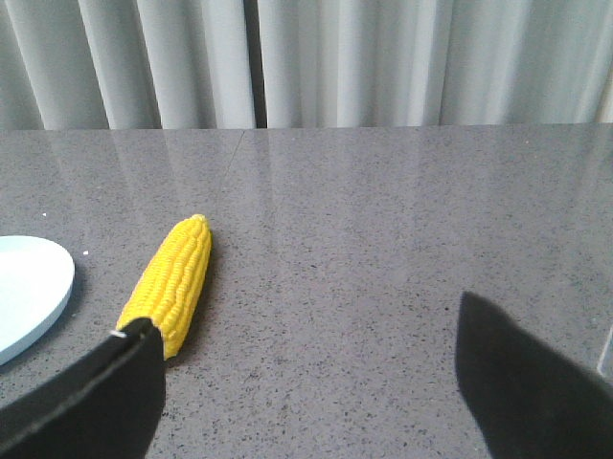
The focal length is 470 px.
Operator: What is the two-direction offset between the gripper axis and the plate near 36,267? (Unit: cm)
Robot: left 25.6 centimeters; down 12.9 centimeters
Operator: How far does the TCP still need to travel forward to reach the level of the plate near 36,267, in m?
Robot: about 0.303 meters
